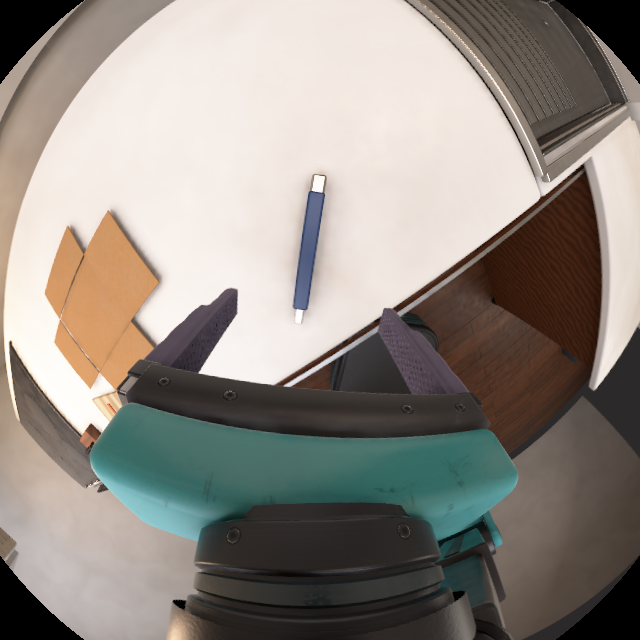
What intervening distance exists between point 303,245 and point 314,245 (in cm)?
1.2

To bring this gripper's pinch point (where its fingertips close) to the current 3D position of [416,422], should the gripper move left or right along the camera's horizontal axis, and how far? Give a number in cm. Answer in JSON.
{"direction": "right", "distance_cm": 4.0}

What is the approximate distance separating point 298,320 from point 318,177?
0.543 feet

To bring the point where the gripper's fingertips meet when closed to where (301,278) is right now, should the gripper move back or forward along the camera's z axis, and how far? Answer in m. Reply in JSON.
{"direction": "forward", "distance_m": 0.053}

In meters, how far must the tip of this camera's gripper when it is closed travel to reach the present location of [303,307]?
0.068

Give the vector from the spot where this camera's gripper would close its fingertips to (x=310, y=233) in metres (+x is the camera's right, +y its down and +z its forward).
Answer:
(-0.002, -0.083, 0.034)

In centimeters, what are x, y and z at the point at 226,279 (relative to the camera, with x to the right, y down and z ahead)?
(-11.4, -4.9, 27.3)

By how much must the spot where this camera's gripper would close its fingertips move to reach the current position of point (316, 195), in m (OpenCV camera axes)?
(0.005, -0.121, 0.018)

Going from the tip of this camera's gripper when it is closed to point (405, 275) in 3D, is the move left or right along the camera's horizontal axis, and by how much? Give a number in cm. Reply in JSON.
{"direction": "right", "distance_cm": 11.4}

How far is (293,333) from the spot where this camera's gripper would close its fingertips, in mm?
104

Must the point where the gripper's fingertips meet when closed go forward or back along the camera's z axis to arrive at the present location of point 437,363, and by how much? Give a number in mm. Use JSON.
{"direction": "back", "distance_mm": 81}

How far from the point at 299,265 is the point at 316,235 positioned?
0.038 meters

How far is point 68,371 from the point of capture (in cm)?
32.7

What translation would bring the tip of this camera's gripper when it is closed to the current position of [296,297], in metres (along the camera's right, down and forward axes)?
(-0.018, -0.017, 0.062)

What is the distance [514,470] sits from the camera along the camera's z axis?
0.153 feet

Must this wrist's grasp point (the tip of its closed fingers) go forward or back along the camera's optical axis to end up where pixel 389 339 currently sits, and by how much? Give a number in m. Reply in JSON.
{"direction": "back", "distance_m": 0.021}

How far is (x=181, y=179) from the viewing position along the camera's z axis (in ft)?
0.719

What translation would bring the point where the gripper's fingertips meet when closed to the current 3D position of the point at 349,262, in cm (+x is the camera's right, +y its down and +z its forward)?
(4.3, -5.9, 6.4)

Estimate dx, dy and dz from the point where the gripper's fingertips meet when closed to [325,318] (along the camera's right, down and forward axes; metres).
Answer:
(0.015, 0.007, 0.091)

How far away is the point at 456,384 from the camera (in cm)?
10.9
